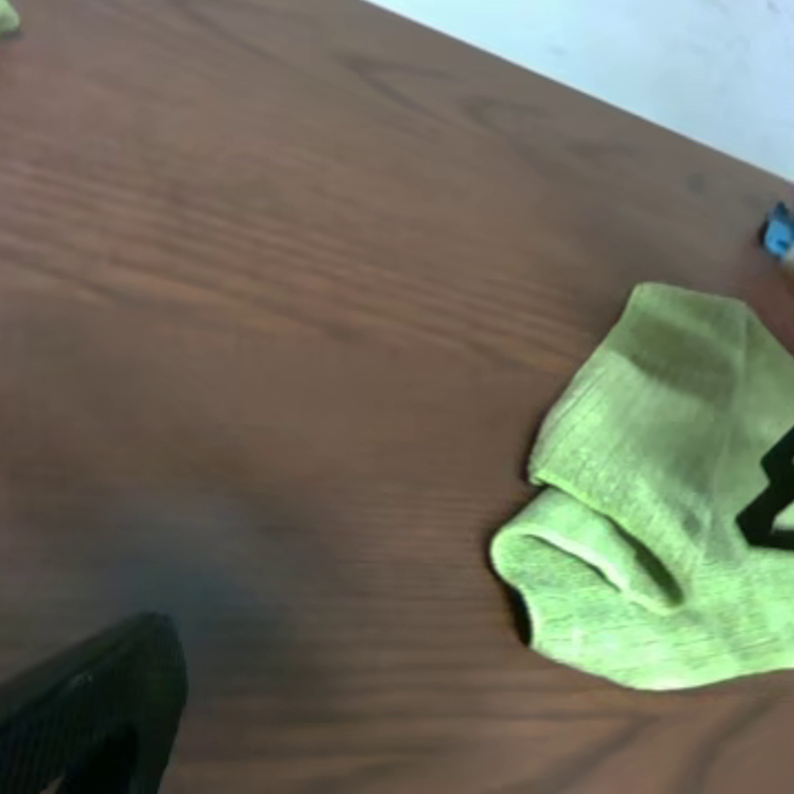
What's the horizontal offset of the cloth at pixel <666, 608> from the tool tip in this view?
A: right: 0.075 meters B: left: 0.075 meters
A
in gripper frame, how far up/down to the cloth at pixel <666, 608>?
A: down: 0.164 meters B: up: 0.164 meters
A
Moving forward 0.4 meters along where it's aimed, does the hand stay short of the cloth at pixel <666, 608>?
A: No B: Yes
A
